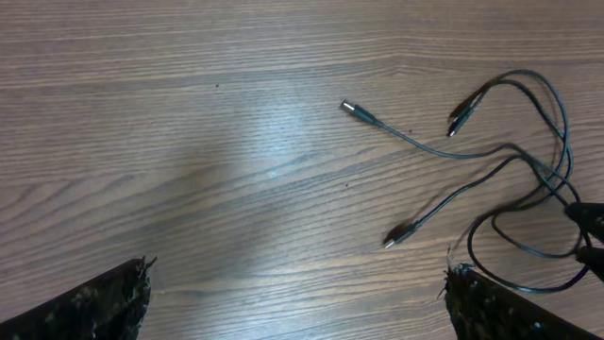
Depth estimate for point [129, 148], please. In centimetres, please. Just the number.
30.1
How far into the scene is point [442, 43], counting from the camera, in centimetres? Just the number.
36.7
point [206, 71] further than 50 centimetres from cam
No.
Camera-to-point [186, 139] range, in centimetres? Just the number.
31.2
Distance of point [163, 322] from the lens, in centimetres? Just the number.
31.1
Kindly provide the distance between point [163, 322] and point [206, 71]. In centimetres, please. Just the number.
26.1
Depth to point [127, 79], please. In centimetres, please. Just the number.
30.0
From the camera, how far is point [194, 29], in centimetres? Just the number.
31.1
